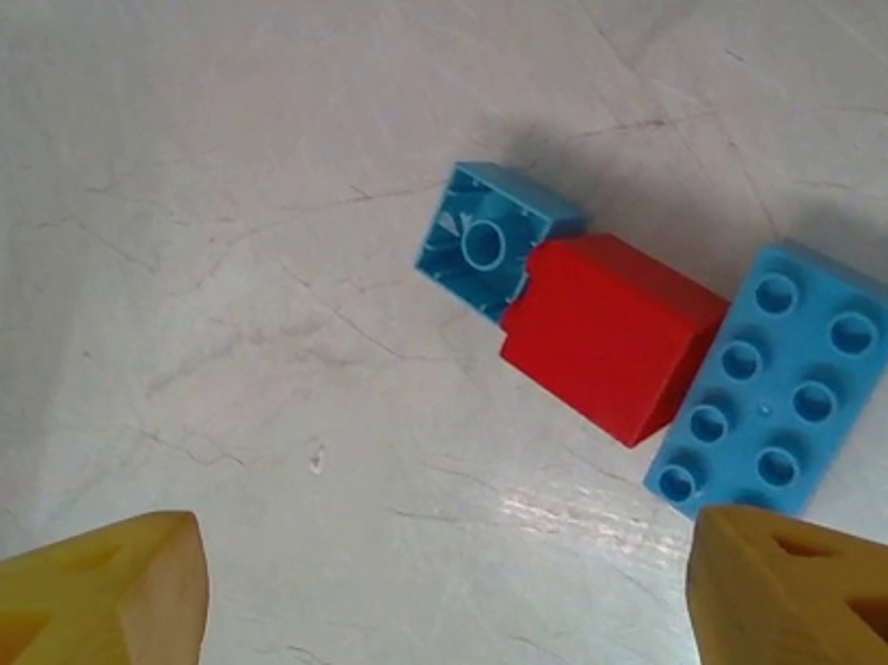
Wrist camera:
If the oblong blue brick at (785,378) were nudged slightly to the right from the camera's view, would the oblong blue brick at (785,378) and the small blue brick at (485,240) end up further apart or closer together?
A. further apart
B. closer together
A
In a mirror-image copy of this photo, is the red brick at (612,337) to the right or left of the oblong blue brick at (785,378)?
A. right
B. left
A
